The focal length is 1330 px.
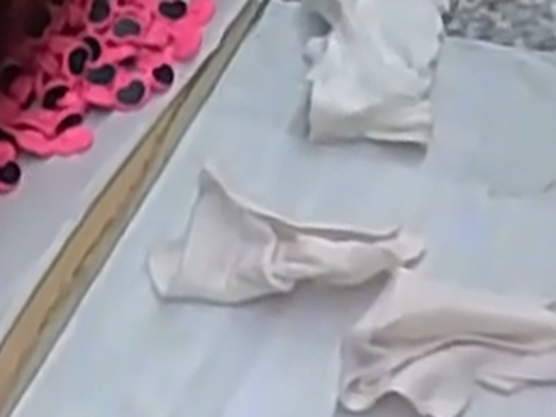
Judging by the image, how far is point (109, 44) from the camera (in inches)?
17.42

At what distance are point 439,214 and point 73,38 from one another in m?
0.132

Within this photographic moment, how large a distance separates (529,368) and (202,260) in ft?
0.318

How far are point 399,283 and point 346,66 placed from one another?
87 mm

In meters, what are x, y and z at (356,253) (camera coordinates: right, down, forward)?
(0.022, 0.013, 0.380)

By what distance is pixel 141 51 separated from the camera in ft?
1.456

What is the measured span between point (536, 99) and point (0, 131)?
0.612 feet

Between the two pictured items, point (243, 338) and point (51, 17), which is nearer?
point (243, 338)

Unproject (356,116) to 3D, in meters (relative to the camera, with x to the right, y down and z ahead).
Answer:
(0.026, -0.031, 0.443)

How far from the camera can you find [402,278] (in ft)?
1.303

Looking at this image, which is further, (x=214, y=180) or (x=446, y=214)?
(x=446, y=214)

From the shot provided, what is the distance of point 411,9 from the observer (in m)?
0.477

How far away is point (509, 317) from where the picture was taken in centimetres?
37.8

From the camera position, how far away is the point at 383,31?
0.455m

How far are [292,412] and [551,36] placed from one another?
0.207 meters

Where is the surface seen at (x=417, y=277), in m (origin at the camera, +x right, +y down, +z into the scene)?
(0.041, 0.020, 0.400)

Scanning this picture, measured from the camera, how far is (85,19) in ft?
1.451

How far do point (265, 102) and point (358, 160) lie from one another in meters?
0.042

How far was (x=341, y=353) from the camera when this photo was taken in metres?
0.376

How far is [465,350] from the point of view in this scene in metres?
0.378
